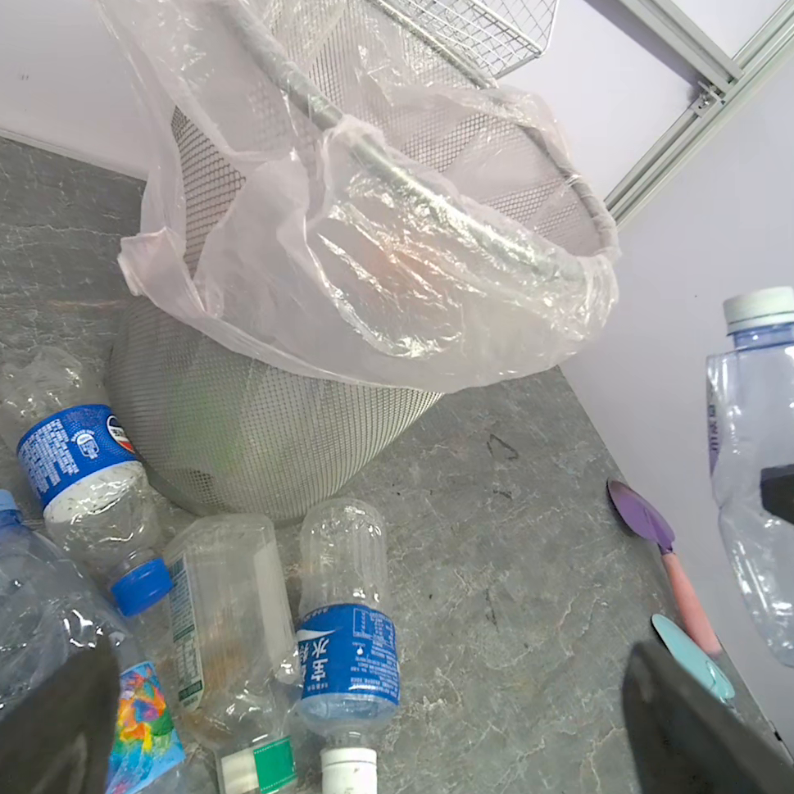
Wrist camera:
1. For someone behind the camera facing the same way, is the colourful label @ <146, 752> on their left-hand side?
yes
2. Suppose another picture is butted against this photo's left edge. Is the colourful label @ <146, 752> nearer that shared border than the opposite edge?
yes
